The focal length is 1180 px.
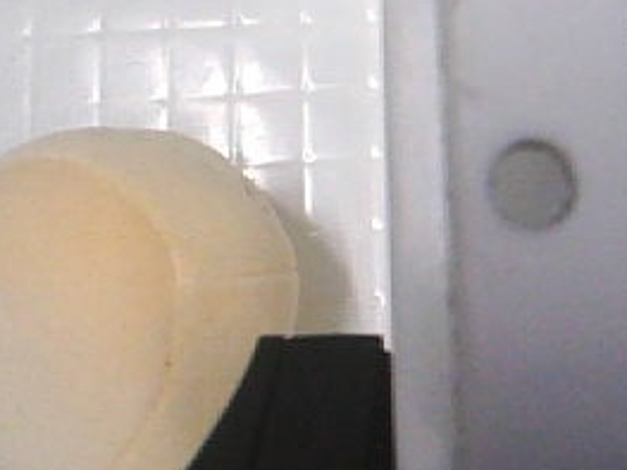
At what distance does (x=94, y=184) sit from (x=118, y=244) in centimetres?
1.5

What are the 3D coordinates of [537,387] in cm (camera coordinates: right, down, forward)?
(1.4, 1.0, 7.5)

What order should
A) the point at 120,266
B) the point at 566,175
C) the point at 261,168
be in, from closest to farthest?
the point at 566,175 → the point at 120,266 → the point at 261,168

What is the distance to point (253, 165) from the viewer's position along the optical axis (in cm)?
30.6

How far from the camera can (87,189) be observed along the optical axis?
25.6 cm

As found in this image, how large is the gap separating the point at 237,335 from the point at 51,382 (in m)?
0.04

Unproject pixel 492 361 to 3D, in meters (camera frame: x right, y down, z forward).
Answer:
(0.011, 0.008, 0.074)

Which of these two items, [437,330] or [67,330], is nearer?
[437,330]

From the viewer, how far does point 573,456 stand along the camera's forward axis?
0.07 metres

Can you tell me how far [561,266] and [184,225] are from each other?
18.2cm

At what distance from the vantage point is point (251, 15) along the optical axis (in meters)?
0.32

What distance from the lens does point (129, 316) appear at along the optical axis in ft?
0.81

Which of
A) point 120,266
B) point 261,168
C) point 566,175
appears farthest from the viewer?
point 261,168

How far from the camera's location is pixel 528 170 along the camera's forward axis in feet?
0.24

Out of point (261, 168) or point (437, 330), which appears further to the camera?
point (261, 168)

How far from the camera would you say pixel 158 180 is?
257 mm

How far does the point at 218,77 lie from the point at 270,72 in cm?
1.4

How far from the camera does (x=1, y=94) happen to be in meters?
0.32

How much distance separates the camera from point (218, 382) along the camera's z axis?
24.5 centimetres

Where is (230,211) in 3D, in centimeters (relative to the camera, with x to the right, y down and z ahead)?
(-1.8, -0.5, 26.2)

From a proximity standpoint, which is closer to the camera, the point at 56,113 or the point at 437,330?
the point at 437,330
